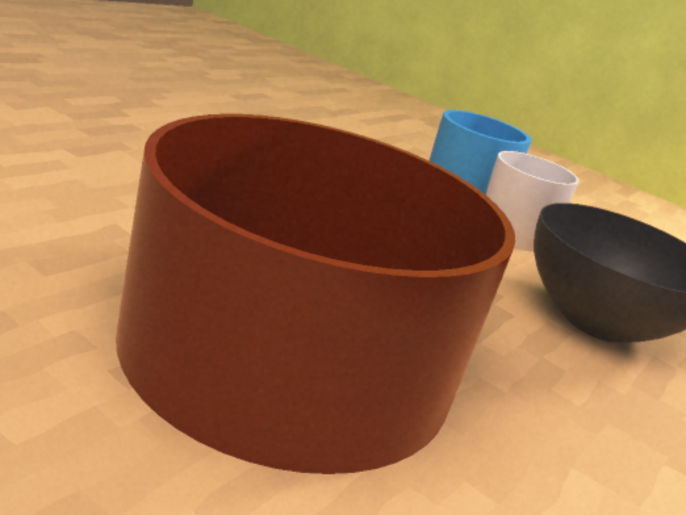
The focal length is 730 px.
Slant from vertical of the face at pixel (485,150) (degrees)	1 degree
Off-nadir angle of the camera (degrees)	65 degrees
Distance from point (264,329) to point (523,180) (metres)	0.309 metres
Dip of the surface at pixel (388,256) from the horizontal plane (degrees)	89 degrees
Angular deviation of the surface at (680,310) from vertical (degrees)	10 degrees
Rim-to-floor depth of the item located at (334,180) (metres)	0.084 metres
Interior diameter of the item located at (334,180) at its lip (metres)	0.149 metres
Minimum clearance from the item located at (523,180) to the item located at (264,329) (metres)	0.158 metres
